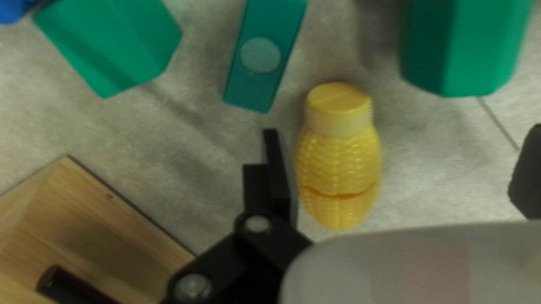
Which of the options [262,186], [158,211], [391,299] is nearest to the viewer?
[391,299]

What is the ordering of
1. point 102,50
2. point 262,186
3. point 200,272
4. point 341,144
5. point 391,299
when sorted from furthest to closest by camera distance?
point 341,144 → point 102,50 → point 262,186 → point 200,272 → point 391,299

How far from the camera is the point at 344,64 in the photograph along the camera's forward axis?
0.601ft

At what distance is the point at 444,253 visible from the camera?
7.9 cm

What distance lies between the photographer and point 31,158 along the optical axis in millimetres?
246

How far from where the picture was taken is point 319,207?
0.199 metres

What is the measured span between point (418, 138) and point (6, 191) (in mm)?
256

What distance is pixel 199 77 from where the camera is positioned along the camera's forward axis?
194 millimetres

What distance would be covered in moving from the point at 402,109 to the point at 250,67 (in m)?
0.079

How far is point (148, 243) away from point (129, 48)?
14.5 centimetres

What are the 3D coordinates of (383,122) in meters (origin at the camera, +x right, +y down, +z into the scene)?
(0.053, -0.014, 0.202)

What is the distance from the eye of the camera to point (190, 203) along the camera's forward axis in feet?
0.849

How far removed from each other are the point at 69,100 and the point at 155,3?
0.085 meters

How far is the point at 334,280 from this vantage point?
0.075 m

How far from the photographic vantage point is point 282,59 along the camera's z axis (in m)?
0.155

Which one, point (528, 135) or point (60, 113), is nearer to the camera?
point (528, 135)

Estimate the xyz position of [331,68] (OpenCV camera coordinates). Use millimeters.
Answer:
(27, -37, 185)

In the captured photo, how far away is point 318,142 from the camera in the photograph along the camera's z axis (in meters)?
0.176

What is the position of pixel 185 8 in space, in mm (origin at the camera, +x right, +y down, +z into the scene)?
(-35, -60, 171)

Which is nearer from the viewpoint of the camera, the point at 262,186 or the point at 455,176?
the point at 262,186

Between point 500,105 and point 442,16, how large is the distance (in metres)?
0.078

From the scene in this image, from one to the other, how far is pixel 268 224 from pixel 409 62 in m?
0.084
